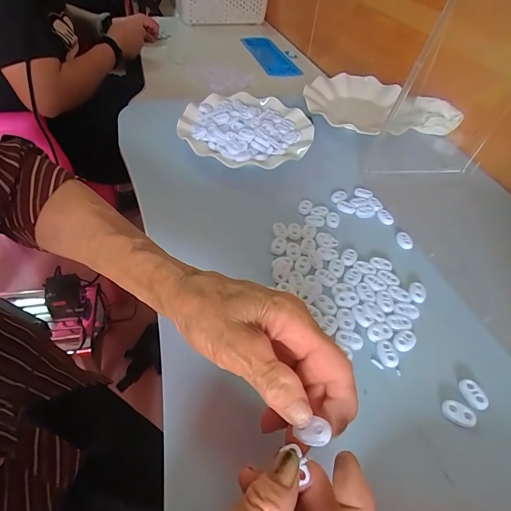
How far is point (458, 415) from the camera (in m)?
0.267
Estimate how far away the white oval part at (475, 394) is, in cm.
28.0
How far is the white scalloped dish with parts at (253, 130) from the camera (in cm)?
52.2
